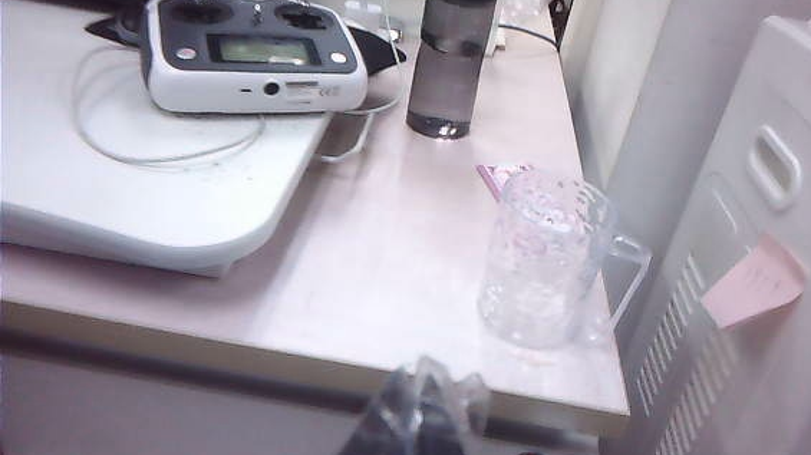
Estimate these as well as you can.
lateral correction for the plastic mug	Right.
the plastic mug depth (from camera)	16.2 inches.
